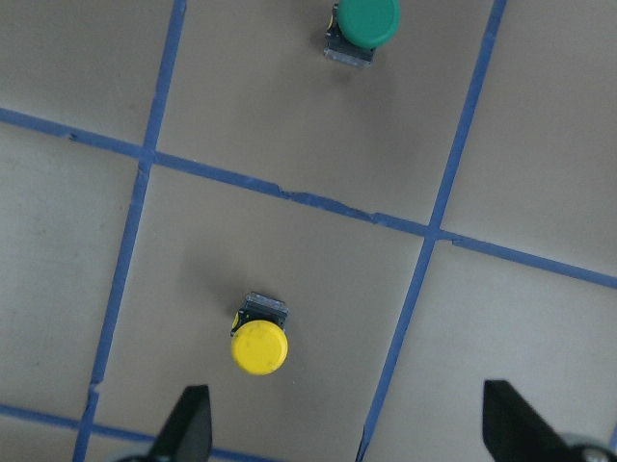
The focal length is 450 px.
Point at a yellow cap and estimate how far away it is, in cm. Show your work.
Location: (260, 342)
Edge pixels: (240, 327), (279, 366)
Span in pixels = √((279 − 240)² + (366 − 327)²) = 55 px
Physical span ≈ 3.7 cm
Depth = focal length × physical span / span in pixels = 450 × 3.7 / 55 = 30.3 cm
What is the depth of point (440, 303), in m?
0.387
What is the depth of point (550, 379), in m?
0.408
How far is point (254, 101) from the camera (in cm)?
34.9
